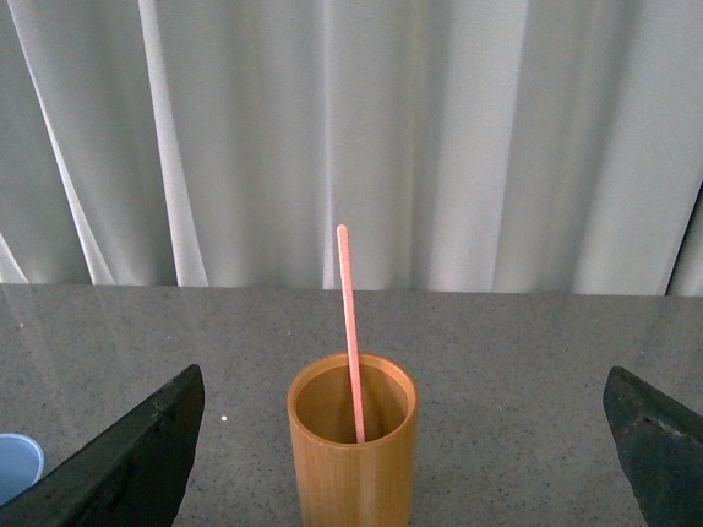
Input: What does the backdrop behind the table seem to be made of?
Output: It seems to be made of pale fabric hanging in folds.
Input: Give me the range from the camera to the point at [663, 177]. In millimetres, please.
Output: 560
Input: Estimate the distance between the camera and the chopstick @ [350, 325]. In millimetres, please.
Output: 330
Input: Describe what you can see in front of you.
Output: A tan cylindrical cup stands on a speckled grey surface with a thin pink stick leaning inside it. Part of a blue round object shows at the left edge, and your two dark gripper fingers reach in from either side. Pale grey curtains hang across the background.
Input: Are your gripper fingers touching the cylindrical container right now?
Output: No, there's a gap on both sides.
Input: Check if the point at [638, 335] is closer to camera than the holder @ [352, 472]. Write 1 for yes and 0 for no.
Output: 0
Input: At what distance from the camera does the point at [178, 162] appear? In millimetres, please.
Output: 564
